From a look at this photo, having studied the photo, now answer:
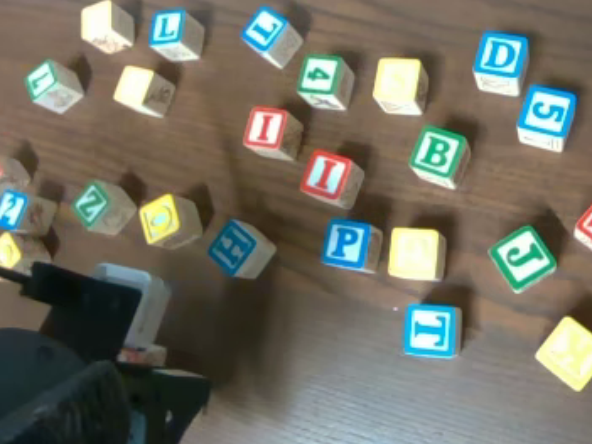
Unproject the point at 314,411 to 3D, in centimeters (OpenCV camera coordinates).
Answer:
(1.4, 12.8, 38.0)

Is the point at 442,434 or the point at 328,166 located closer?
the point at 442,434

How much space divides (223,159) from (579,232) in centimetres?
27.4

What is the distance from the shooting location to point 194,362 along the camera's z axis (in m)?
0.428

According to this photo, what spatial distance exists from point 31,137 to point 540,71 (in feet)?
1.485

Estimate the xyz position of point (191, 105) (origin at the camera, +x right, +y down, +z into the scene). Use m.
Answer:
(-0.085, -0.098, 0.474)

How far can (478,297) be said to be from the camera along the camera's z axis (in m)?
0.345

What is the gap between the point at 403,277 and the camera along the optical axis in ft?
1.213

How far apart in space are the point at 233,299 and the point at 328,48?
207mm

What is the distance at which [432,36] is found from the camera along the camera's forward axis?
39.1 centimetres

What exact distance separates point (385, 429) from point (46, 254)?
32.3 cm

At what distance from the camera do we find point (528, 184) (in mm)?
343

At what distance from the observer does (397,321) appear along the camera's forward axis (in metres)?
0.366

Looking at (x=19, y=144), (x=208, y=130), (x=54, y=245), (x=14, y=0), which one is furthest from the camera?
(x=14, y=0)

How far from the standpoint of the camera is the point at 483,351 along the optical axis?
338mm

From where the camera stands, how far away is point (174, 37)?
45.5cm

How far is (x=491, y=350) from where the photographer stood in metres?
0.336

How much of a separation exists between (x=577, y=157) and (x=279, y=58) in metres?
0.236

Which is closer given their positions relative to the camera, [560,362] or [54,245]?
[560,362]

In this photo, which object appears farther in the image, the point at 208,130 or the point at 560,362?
the point at 208,130

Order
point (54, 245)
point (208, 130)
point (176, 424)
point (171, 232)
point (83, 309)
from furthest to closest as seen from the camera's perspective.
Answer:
point (54, 245), point (208, 130), point (171, 232), point (176, 424), point (83, 309)

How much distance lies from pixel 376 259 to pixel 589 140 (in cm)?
16.2

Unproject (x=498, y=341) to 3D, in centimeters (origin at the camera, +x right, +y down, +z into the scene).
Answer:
(12.8, 7.6, 33.5)
